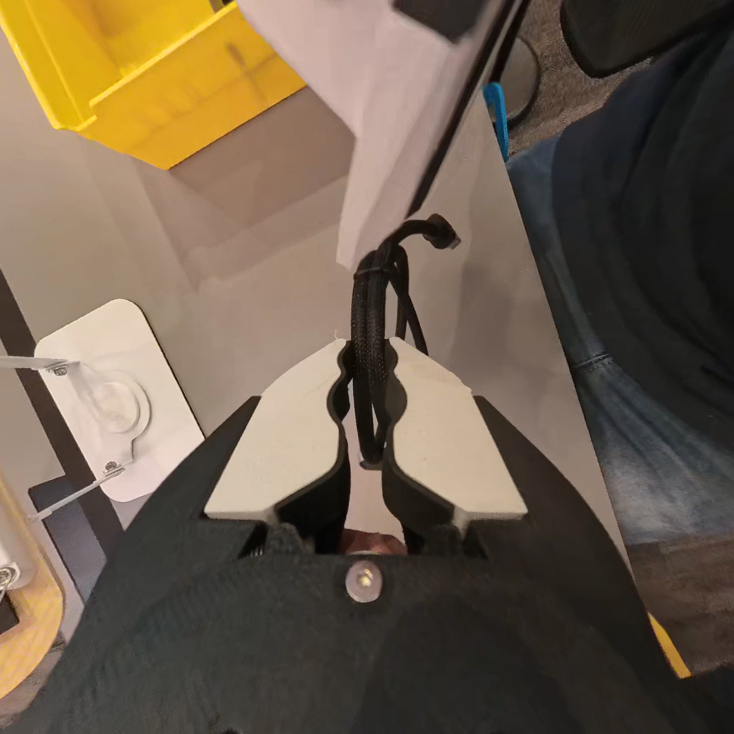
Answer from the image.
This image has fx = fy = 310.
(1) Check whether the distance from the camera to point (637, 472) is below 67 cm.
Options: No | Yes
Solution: Yes
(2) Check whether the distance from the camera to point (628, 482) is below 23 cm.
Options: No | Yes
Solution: No
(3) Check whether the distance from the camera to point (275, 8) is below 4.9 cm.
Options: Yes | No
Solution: No
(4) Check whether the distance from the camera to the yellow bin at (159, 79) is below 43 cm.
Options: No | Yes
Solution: Yes
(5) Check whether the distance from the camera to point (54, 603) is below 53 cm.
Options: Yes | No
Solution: Yes
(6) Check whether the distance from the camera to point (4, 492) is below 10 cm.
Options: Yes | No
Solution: No
